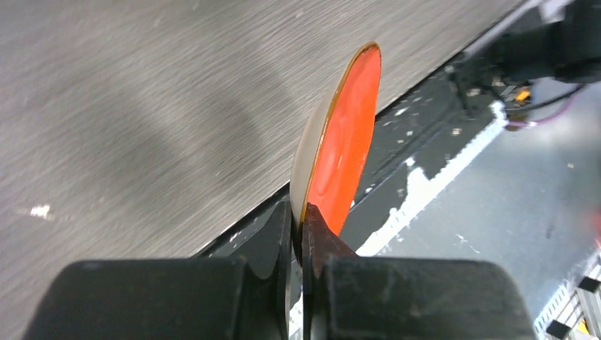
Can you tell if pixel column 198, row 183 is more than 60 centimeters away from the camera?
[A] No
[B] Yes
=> [A]
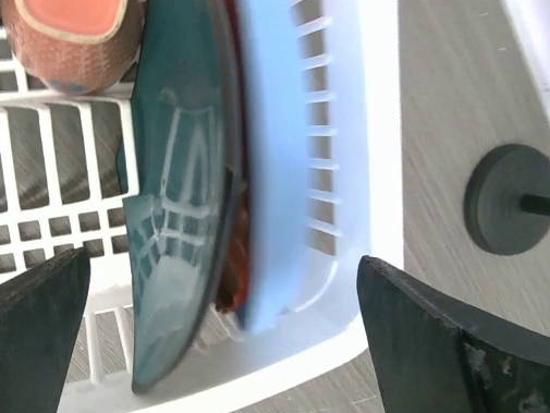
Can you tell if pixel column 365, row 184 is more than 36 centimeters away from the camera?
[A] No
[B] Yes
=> [A]
